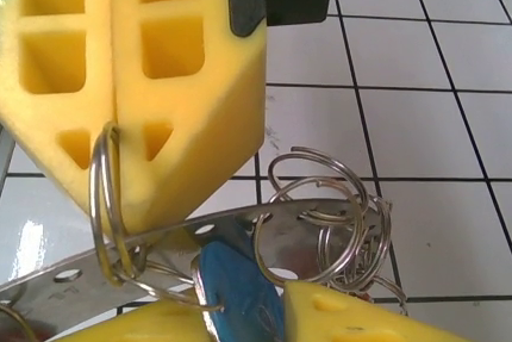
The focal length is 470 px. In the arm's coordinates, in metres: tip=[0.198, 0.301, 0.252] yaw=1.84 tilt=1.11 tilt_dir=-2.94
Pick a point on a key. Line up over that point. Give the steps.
Key: at (239, 303)
Where the gripper would land: (255, 308)
Error right in the picture ~ -0.003 m
Error up in the picture ~ 0.000 m
Picture right, in the arm's axes = (cos(yaw), sin(yaw)) = (cos(1.84), sin(1.84)) = (-0.266, 0.964)
Picture up, in the arm's axes = (-sin(yaw), cos(yaw)) = (-0.964, -0.266)
Move = error right * picture right + error up * picture up = -0.003 * (-0.266, 0.964) + 0.000 * (-0.964, -0.266) = (0.001, -0.003) m
Goal = tip + move = (0.198, 0.301) + (0.001, -0.003) = (0.199, 0.298) m
Length of the move = sqrt(0.001**2 + (-0.003)**2) = 0.003 m
Lined up before moving (within 0.02 m)? 0.003 < 0.02, so yes
